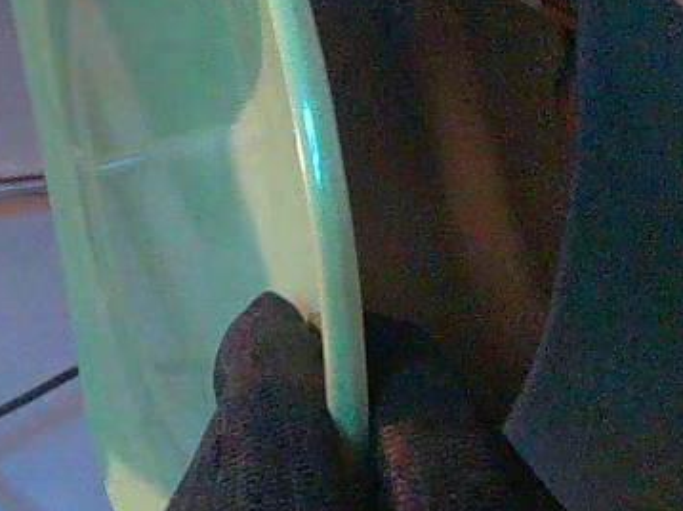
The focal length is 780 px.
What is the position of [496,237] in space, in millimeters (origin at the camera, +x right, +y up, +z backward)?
(89, 10, -457)

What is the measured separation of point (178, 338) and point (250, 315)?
0.312 feet

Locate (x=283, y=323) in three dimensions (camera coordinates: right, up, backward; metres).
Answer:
(-0.007, -0.008, -0.086)

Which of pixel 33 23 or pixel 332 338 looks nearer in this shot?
pixel 332 338

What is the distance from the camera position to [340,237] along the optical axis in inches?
2.92

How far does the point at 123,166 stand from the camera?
0.652 ft

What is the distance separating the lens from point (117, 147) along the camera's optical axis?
7.83 inches

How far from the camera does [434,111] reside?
1.595 ft

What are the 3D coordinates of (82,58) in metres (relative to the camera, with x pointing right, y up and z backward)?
(-0.069, 0.053, -0.203)

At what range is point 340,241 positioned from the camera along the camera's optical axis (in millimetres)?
74

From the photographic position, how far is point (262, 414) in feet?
0.23

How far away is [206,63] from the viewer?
157mm

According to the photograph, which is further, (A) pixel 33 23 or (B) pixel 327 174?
(A) pixel 33 23

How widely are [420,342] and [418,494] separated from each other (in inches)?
0.89

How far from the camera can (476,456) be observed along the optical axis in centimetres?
6.8

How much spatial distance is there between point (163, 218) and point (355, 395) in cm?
12.2

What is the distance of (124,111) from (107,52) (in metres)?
0.02

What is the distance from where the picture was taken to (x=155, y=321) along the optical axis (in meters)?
0.19

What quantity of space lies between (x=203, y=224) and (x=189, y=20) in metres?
0.04
